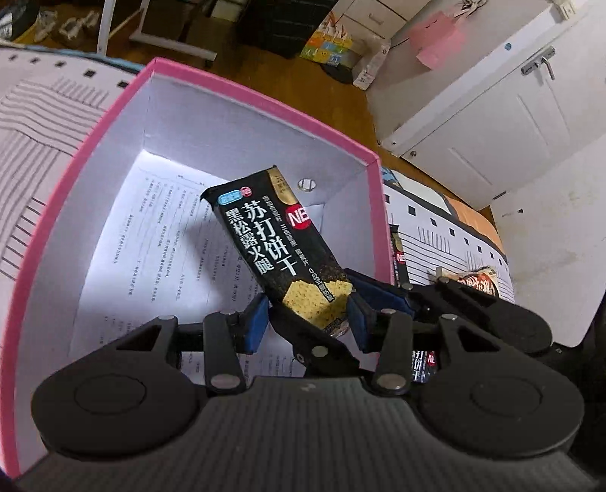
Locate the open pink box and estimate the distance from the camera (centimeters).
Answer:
(242, 92), 18.3 centimeters

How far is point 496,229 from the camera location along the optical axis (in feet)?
5.056

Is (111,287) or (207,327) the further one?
(111,287)

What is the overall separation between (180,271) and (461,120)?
51.85 inches

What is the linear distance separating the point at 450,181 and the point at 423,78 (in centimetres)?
62.9

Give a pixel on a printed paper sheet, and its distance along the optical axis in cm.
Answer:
(159,242), 21.0 cm

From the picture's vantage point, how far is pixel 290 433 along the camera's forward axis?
0.045 m

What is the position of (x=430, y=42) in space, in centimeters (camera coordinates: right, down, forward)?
(55.4, -85.5, 95.9)

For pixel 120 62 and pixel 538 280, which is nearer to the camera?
pixel 120 62

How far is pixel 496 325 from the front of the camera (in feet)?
0.372

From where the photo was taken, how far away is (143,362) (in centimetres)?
6.0

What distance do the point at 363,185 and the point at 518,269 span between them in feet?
5.491

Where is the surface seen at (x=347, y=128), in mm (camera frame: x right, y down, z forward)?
(188, -482, 1221)

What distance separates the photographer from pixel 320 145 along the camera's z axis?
0.221m

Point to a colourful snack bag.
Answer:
[479, 282]

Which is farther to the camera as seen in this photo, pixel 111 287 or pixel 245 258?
pixel 111 287

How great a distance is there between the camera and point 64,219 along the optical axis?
0.103 m

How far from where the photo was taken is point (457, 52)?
906mm

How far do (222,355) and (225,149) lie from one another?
19.6 cm

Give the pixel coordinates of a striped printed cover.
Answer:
[41,125]

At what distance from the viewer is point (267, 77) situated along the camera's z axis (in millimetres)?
1070
